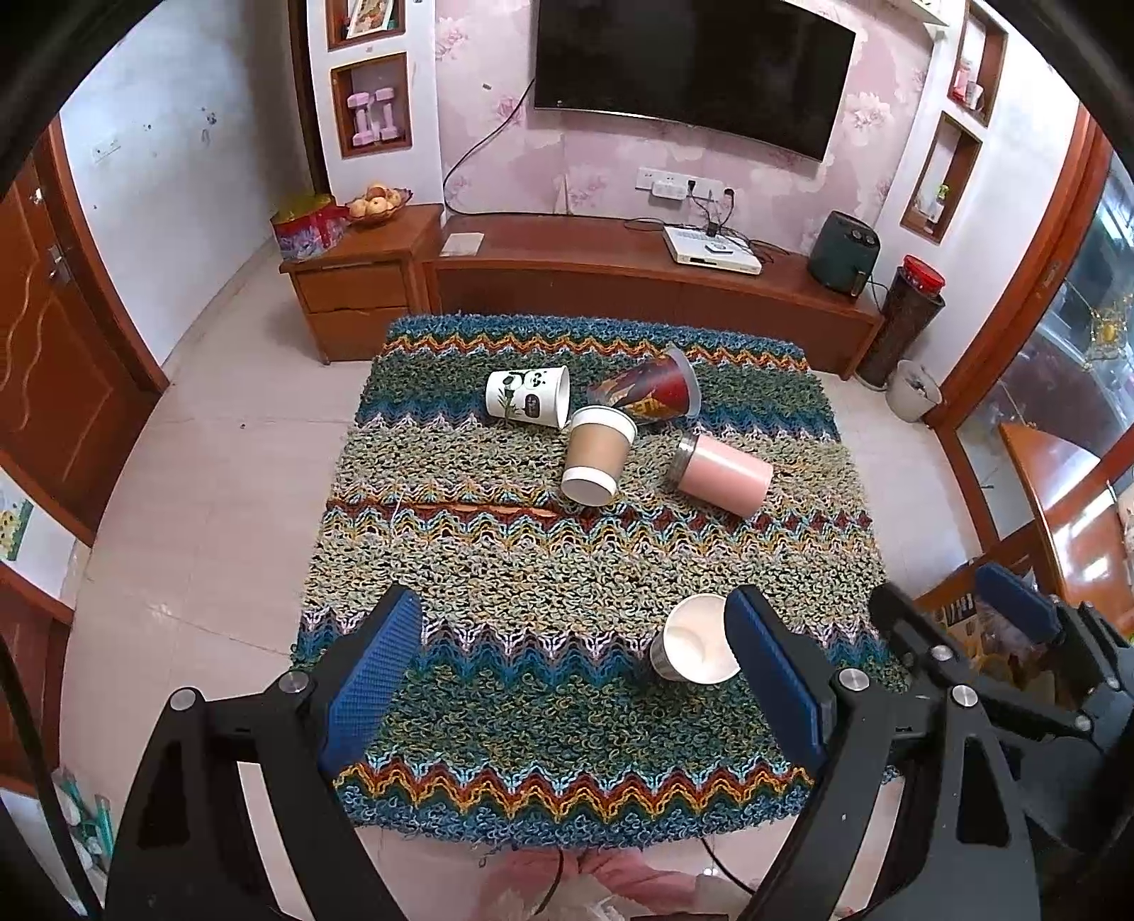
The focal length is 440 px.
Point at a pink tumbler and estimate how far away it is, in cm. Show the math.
Position in the image: (718, 475)
Edge pixels: (708, 501), (732, 447)
Size in pixels = √((732 − 708)² + (501 − 447)²) = 59 px
Actual size ≈ 6.2 cm
Depth = focal length × actual size ÷ size in pixels = 440 × 6.2 ÷ 59 = 46.2 cm
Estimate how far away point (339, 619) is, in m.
0.375
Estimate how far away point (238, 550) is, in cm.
105.4
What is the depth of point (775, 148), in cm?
117.4
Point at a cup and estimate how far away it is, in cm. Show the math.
Position in the image: (604, 433)
Edge pixels: (591, 505), (607, 406)
Size in pixels = √((607 − 591)² + (505 − 406)²) = 100 px
Actual size ≈ 10.1 cm
Depth = focal length × actual size ÷ size in pixels = 440 × 10.1 ÷ 100 = 44.4 cm
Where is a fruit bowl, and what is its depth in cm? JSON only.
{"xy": [368, 219], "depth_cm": 116.3}
